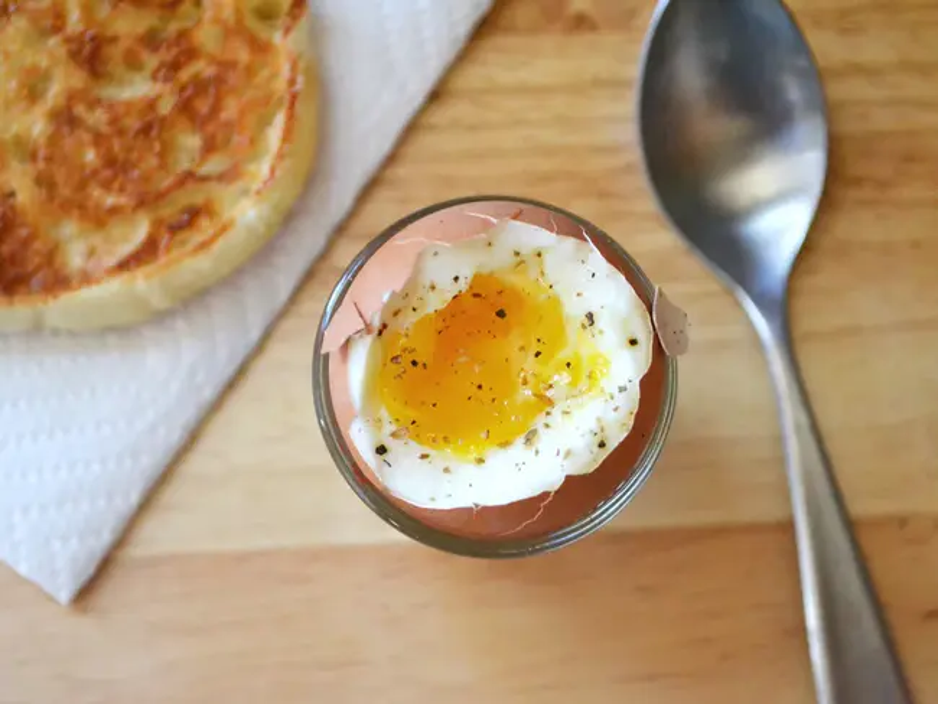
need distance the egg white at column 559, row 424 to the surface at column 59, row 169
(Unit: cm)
about 8.4cm

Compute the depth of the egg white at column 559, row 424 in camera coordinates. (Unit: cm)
about 19.4cm

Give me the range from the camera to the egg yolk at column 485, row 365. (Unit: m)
about 0.200m

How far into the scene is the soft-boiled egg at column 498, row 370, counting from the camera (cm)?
about 20.0cm

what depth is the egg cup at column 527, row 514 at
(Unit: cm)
about 19.3cm

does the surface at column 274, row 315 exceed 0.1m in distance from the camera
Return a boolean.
true

